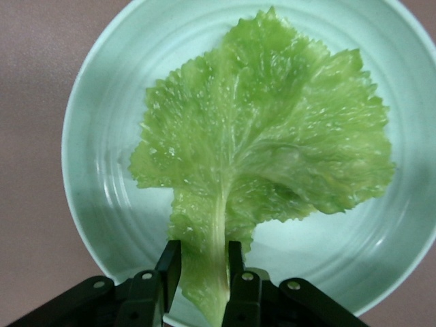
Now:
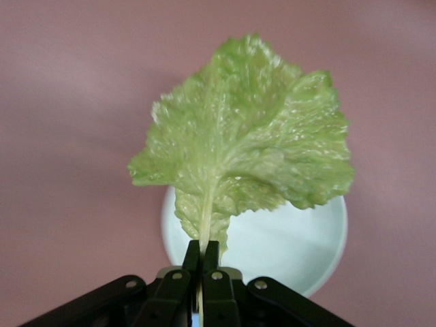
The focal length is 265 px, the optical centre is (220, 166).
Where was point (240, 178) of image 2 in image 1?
moved
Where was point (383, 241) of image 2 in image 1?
out of view
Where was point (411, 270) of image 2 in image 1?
out of view
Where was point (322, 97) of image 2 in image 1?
moved
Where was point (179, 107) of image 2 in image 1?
moved
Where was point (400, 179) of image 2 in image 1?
out of view
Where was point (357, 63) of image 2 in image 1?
out of view
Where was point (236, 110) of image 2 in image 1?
moved
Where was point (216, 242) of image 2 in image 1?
on the gripper
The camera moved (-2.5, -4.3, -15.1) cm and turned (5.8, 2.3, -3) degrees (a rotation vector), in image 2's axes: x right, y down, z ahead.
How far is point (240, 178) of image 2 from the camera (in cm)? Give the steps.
Same point in image 1: it moved, so can't triangulate
Depth by eye ≈ 15.3 cm
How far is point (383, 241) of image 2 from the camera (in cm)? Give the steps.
Same point in image 1: out of view, so can't triangulate
Depth by eye ≈ 31.5 cm
